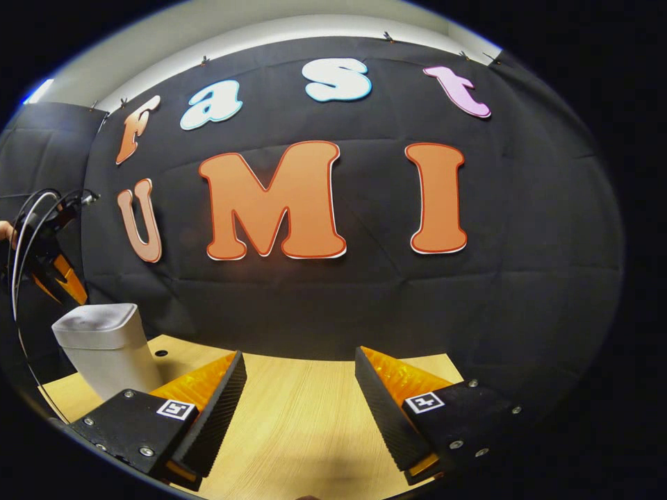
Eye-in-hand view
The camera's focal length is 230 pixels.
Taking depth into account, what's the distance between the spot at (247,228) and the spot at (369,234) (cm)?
Around 29.3 cm, point to point.
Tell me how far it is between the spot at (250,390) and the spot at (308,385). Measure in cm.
I'd say 15.8 cm.
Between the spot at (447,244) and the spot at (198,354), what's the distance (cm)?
Best guess: 85.8 cm.
